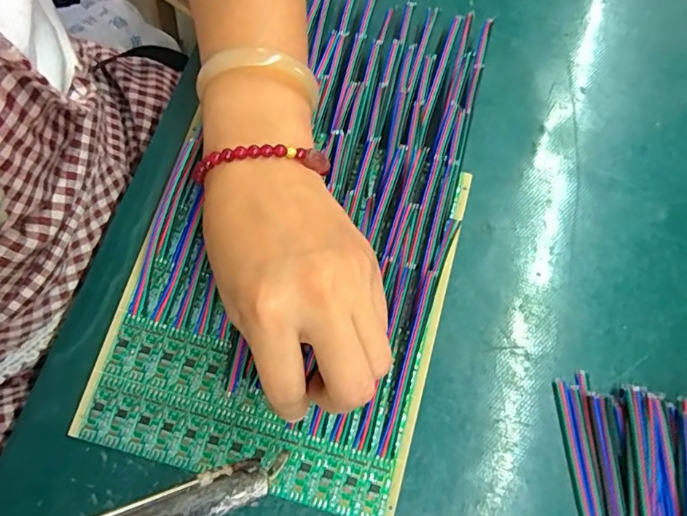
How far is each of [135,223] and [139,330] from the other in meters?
0.06

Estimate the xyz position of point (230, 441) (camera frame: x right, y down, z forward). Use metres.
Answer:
(-0.057, 0.092, 0.250)

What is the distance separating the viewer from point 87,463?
0.802ft

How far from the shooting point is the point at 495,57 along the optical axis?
1.027 ft

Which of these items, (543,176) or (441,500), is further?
(543,176)

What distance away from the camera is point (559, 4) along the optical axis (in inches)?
12.58

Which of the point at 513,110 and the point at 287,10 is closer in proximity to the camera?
the point at 287,10

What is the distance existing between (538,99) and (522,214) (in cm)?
7.5

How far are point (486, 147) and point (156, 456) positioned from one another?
248 millimetres

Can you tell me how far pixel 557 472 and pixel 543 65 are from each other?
23.7 centimetres

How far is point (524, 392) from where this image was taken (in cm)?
26.5

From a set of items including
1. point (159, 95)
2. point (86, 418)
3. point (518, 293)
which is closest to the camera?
point (86, 418)

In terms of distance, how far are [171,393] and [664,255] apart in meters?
0.28

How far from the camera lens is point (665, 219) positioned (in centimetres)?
29.0

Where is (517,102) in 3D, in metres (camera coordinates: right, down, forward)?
(0.106, -0.095, 0.303)

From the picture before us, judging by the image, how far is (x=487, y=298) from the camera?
10.81 inches

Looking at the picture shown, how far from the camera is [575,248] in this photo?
284 millimetres

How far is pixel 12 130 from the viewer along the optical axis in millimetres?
196

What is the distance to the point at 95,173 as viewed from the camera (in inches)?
13.13

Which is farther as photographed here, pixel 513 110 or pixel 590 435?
pixel 513 110

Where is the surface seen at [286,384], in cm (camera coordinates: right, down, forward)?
(-2.3, 5.2, 20.4)

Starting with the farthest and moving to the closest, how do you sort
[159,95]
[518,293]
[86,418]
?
[159,95], [518,293], [86,418]

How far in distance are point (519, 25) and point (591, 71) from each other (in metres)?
0.05
